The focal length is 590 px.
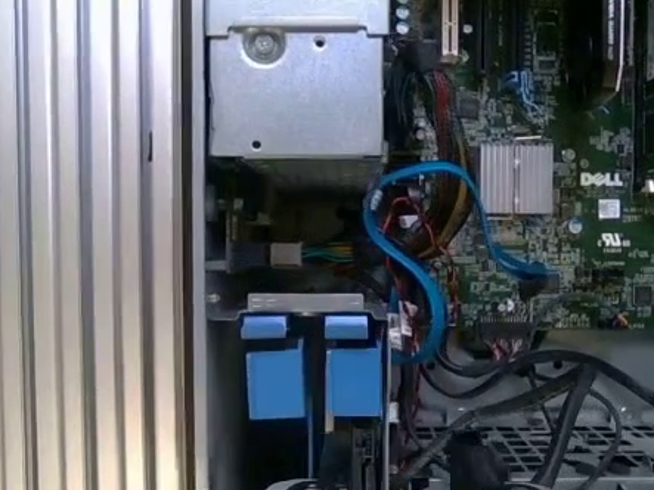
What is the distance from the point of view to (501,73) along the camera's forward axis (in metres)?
0.35

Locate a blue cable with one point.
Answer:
[436,301]

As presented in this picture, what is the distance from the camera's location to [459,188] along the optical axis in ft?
0.95

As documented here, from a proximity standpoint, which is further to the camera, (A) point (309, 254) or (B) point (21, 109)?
(B) point (21, 109)

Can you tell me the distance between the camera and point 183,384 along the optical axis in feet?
1.23

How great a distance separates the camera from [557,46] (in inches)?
13.89

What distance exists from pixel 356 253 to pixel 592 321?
0.535 feet

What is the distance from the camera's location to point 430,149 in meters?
0.35

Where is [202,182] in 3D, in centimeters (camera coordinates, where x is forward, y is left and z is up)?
(21.1, 4.4, 2.2)

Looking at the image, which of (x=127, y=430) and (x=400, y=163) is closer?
(x=400, y=163)

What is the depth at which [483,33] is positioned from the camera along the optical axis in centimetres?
34.9

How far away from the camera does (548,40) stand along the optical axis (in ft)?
1.16

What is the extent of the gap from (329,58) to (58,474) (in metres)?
0.32

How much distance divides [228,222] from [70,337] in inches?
7.90

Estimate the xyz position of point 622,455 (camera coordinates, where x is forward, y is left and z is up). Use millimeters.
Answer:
(302, -160, -114)

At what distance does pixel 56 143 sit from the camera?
15.02 inches

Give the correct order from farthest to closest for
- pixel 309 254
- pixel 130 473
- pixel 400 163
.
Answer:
pixel 130 473 > pixel 400 163 > pixel 309 254

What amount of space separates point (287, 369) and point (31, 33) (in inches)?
11.74
